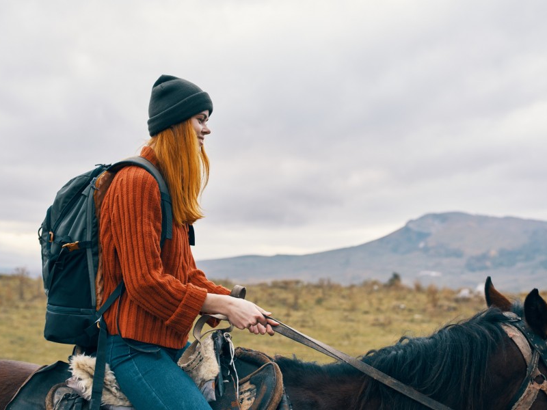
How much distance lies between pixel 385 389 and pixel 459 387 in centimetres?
38

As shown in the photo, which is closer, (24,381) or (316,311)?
(24,381)

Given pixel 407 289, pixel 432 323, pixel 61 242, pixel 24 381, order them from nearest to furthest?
pixel 61 242, pixel 24 381, pixel 432 323, pixel 407 289

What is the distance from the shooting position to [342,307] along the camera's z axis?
1648 cm

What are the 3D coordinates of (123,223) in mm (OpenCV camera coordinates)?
(-711, 89, 2203)

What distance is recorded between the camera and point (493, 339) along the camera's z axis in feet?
8.25

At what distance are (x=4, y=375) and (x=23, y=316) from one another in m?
12.1

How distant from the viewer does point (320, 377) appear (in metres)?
2.73

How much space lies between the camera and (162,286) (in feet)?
7.19

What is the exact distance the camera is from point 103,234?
228cm

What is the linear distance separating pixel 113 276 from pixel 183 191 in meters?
0.56

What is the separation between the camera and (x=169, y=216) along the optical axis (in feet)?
7.78

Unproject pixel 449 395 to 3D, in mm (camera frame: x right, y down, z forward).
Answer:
(931, 1008, 2494)

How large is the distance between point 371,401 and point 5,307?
1471 cm

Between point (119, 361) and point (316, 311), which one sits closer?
point (119, 361)

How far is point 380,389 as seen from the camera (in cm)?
255

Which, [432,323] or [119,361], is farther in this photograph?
[432,323]

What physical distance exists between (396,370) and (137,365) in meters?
1.37

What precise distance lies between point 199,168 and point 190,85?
478 mm

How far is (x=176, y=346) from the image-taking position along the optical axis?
2415 mm

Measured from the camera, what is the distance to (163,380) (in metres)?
2.23

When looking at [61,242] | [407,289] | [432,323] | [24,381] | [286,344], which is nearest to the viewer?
[61,242]

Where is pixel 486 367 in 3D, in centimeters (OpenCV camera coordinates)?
(112, 86, 248)
